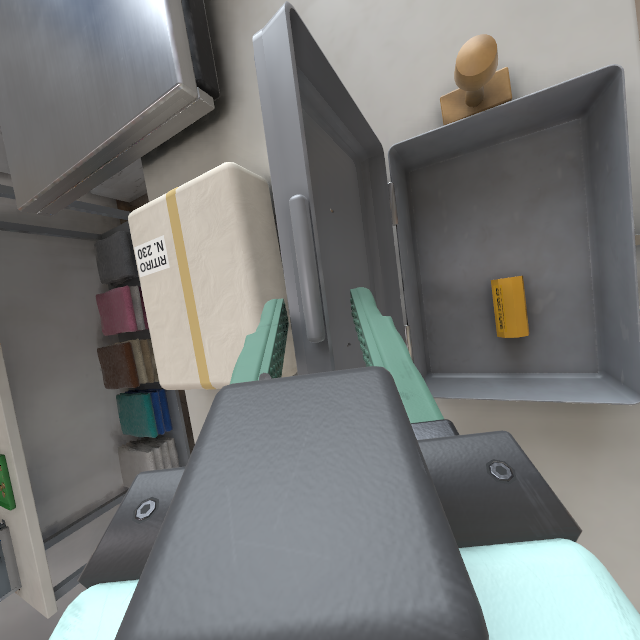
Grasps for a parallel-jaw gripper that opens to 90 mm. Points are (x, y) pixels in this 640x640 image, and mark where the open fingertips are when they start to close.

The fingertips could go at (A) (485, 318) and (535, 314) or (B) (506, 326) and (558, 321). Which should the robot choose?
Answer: A

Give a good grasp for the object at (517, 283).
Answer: [[480, 309], [536, 303]]

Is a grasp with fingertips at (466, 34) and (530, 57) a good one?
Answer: No

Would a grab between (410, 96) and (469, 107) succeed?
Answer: No

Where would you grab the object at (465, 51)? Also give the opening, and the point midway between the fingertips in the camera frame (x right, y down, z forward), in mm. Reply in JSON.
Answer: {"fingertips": [[441, 89], [511, 67]], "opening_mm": 53, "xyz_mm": [132, -206, 246]}

